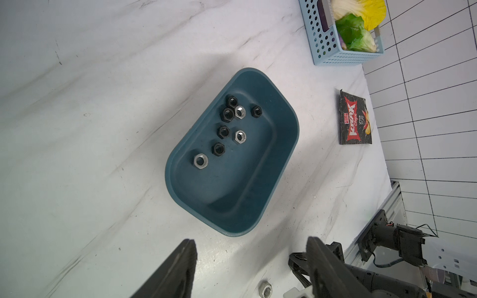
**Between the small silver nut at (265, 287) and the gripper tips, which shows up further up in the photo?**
The gripper tips.

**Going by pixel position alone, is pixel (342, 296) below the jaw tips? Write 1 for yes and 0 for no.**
1.

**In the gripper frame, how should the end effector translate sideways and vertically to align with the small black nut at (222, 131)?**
Left: 1.7 inches; down: 1.0 inches.

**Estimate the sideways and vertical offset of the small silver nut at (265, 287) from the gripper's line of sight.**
Right: 1.5 inches; down: 11.0 inches.

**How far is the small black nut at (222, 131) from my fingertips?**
9.2 inches.

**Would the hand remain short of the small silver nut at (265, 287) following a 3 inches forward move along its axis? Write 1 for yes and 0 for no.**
1

